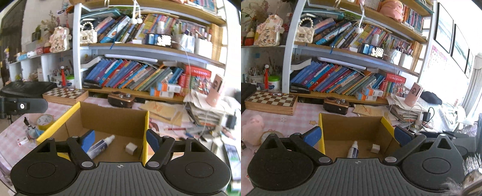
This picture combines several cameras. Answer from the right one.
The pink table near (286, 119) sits 418 millimeters from the camera.
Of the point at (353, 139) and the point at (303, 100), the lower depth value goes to the point at (353, 139).
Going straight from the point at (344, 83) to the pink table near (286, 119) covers 428 millimeters.
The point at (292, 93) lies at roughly 571 millimeters from the camera.
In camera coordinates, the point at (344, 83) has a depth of 727 millimeters.
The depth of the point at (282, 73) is 666 millimeters.
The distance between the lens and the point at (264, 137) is 248 millimeters.
